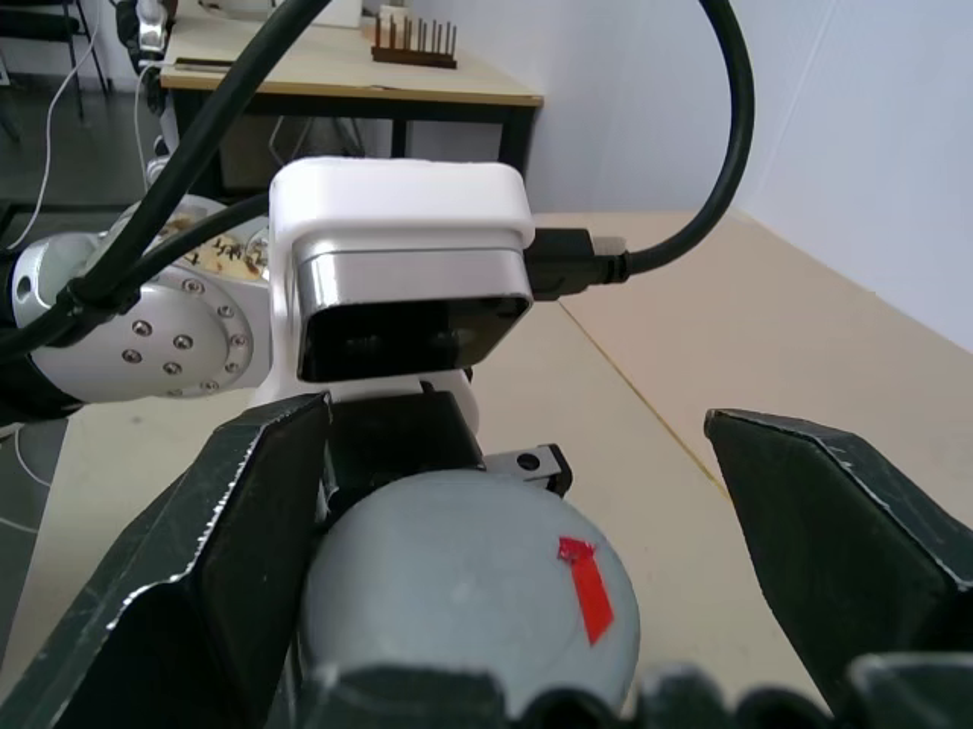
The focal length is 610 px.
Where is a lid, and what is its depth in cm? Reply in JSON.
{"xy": [470, 608], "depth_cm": 8.3}
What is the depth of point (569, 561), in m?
0.091
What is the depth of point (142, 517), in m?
0.064
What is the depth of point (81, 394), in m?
0.206
